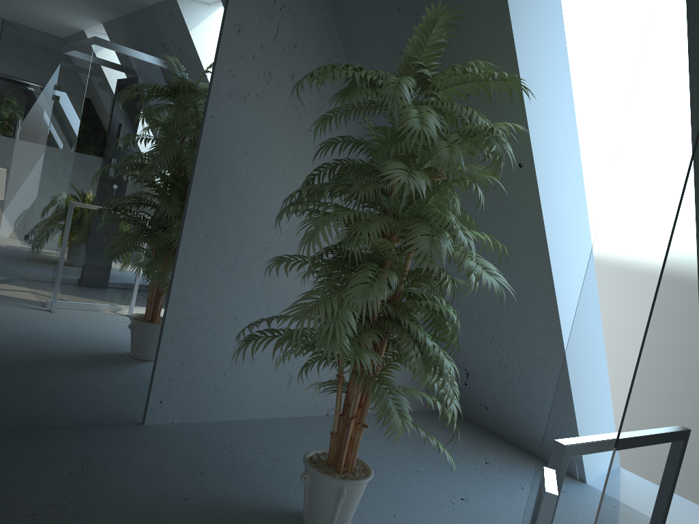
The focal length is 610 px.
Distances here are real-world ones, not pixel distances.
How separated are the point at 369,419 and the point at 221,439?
3.59 ft

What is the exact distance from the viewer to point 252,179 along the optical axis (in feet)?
10.1

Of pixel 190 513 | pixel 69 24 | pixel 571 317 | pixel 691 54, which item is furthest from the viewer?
pixel 571 317

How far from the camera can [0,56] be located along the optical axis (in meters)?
2.34

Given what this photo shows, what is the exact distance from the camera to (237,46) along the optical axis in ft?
9.47

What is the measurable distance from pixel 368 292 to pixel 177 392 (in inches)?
59.2

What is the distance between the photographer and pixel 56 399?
2.72 metres

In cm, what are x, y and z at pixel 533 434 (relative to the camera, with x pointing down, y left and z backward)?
(105, -112, -370)

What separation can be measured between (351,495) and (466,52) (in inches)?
74.2

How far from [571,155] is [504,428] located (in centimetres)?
194

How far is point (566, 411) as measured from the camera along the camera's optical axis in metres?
0.67

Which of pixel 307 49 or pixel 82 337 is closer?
pixel 82 337

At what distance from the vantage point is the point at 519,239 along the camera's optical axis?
295cm

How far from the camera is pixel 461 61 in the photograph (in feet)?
8.74

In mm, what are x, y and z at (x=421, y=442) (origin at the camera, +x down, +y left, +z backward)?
(1073, -428, -3598)

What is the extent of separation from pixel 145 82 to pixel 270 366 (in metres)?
1.61

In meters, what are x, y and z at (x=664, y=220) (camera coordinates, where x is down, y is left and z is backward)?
(-0.04, -0.33, -0.63)

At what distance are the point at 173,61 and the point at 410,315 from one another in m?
1.57

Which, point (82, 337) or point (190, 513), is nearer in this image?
point (190, 513)

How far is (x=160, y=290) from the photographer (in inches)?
115

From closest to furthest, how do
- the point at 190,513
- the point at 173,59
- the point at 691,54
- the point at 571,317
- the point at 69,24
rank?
1. the point at 691,54
2. the point at 190,513
3. the point at 69,24
4. the point at 173,59
5. the point at 571,317

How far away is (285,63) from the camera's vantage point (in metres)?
3.06

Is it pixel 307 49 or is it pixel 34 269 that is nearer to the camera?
pixel 34 269
